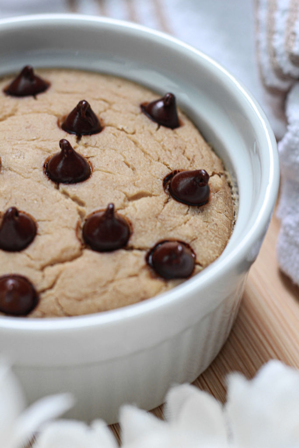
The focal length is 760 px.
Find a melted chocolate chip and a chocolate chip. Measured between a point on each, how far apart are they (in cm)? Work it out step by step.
Melted chocolate chip: at (171, 260), depth ≈ 15.6 cm
Chocolate chip: at (106, 230), depth ≈ 15.7 cm
Offset across the image ≈ 1.5 cm
Depth offset = 15.7 - 15.6 = 0.1 cm
Straight-line distance = √(offset across the image² + depth offset²) = √(1.5² + 0.1²) = 1.5 cm
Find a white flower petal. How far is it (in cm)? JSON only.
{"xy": [196, 413], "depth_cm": 12.7}
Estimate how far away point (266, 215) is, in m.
0.16
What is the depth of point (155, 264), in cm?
15.9
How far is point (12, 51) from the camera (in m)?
0.20
